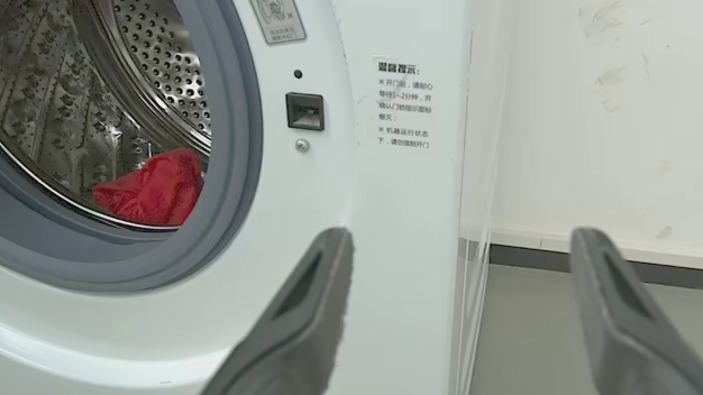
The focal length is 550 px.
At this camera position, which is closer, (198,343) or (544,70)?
(198,343)

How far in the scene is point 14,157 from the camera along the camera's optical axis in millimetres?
575

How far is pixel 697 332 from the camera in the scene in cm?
81.4

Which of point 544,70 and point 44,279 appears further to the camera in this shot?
point 544,70

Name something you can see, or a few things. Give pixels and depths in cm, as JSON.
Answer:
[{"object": "red garment", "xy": [152, 190], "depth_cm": 61.3}]

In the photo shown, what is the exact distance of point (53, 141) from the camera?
29.71 inches

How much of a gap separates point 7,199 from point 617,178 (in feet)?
2.693

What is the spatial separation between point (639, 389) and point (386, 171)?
25.9cm

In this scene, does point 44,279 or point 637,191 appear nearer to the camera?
point 44,279

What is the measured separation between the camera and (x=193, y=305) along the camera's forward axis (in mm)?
464

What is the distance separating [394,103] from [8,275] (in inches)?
15.18

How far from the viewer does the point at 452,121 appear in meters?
0.303

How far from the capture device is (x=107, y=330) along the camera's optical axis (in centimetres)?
50.6

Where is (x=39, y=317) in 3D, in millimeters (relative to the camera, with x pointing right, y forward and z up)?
(-265, 525, -103)

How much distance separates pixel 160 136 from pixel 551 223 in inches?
25.52

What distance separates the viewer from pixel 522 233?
0.990 metres

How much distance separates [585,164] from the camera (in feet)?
2.926

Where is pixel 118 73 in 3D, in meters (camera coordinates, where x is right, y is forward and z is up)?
(-0.316, 0.836, 0.171)
